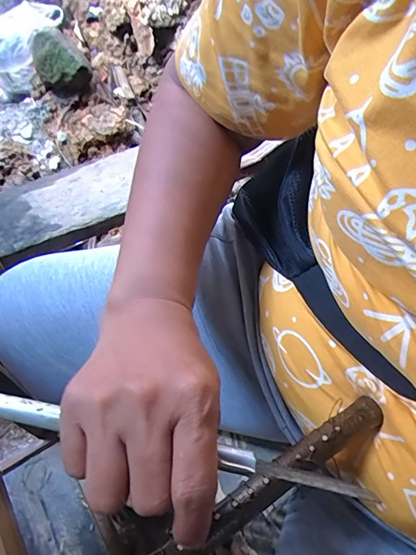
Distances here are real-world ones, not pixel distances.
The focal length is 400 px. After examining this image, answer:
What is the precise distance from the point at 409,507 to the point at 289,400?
0.099 m

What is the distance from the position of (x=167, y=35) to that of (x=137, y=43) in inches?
3.76

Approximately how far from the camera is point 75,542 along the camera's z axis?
2.126ft

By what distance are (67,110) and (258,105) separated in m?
1.093

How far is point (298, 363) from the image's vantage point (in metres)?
0.298

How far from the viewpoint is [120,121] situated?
117.2 centimetres

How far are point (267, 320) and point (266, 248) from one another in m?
0.061

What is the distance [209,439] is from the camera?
185 millimetres

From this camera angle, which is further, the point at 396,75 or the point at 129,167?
the point at 129,167

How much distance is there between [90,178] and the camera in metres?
0.856

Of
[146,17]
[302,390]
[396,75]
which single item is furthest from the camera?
[146,17]

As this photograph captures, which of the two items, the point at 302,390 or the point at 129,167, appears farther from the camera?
the point at 129,167

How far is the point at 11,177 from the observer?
1.168 meters

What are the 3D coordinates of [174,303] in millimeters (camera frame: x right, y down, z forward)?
(-21, 16, 251)

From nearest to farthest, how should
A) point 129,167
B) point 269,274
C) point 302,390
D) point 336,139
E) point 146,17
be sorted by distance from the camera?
point 336,139 → point 302,390 → point 269,274 → point 129,167 → point 146,17

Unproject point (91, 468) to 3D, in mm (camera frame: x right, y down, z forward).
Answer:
(-53, 87, 184)

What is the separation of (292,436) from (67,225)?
0.621 metres

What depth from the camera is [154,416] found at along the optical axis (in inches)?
7.33

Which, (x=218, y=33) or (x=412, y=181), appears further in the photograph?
(x=218, y=33)

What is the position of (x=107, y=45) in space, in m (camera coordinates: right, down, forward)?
(-0.310, -0.718, 1.245)

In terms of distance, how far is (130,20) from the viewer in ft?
3.956

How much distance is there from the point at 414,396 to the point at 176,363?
0.499 feet

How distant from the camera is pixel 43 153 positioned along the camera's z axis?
3.840 feet
